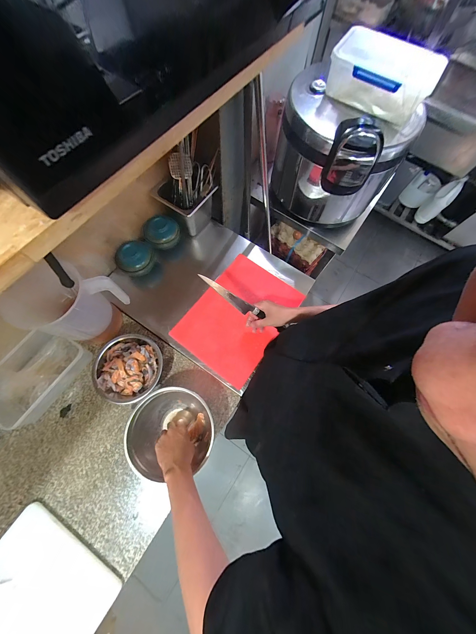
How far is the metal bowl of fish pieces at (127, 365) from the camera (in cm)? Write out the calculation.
Opposite edges: (92, 368), (162, 368)
True size ≈ 20.5 cm
Apparent size = 162 - 92 = 70 px
Focal length ≈ 220 px
Depth = focal length × true size / apparent size = 220 × 20.5 / 70 = 64.4 cm
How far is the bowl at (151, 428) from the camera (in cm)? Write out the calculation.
Opposite edges: (164, 387), (164, 482)
True size ≈ 25.2 cm
Apparent size = 482 - 387 = 95 px
Depth = focal length × true size / apparent size = 220 × 25.2 / 95 = 58.4 cm
